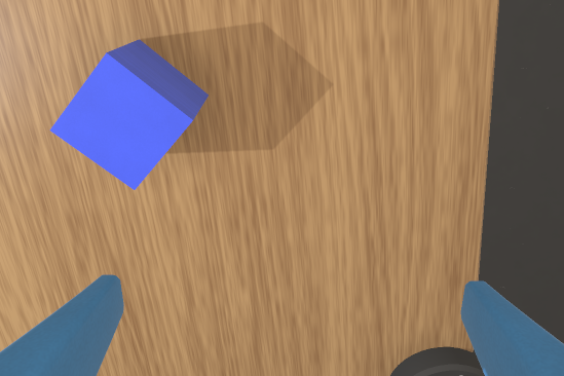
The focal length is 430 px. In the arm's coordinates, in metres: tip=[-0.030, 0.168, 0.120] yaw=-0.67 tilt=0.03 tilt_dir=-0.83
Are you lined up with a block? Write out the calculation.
Block: pixel (129, 112)
Where the gripper would land: (284, 118)
Error right in the image ~ -0.082 m
Error up in the image ~ 0.020 m
Image right, in the arm's axes = (cos(yaw), sin(yaw)) = (cos(-0.67), sin(-0.67)) = (0.784, -0.621)
Image up, in the arm's axes = (-sin(yaw), cos(yaw)) = (0.621, 0.784)
Move = error right * image right + error up * image up = -0.082 * (0.784, -0.621) + 0.020 * (0.621, 0.784) = (-0.052, 0.067) m
Goal = tip + move = (-0.030, 0.168) + (-0.052, 0.067) = (-0.082, 0.235) m
Distance to move = sqrt((-0.052)**2 + 0.067**2) = 0.085 m
Lined up (within 0.02 m)? 0.085 >= 0.02, so no
